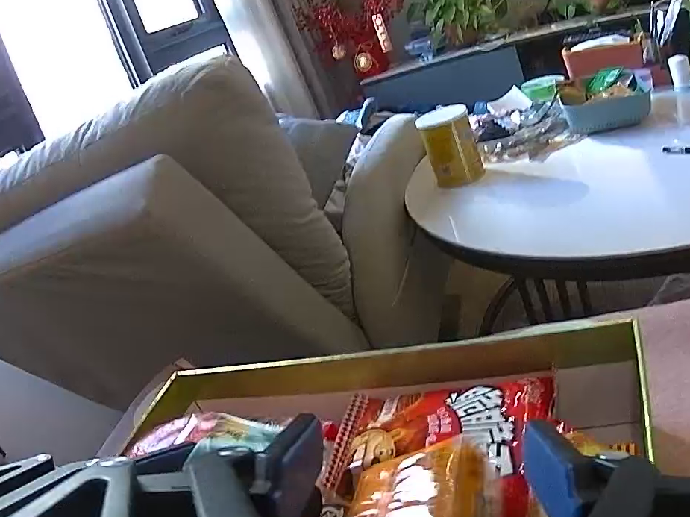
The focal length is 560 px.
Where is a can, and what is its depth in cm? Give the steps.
Position in the image: (455, 160)
Edges: (438, 109), (463, 184)
Apparent size = sqrt((463 - 438)^2 + (184 - 109)^2) = 79 px
Physical size ≈ 12.7 cm
Distance from the camera = focal length * physical size / apparent size = 560 * 12.7 / 79 = 90.0 cm
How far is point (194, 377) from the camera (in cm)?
31.3
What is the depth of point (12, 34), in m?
1.115
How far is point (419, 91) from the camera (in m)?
2.180
